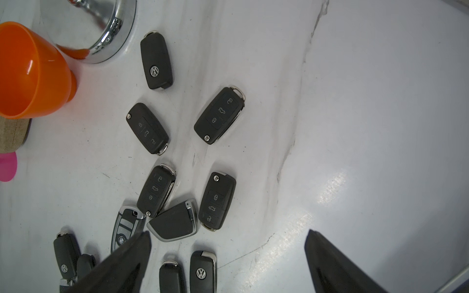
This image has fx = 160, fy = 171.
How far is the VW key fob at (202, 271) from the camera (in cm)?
20.7
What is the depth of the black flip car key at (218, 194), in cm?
18.5
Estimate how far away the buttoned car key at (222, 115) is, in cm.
18.8
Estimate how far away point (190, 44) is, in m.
0.213
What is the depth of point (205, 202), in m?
0.199
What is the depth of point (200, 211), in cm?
20.3
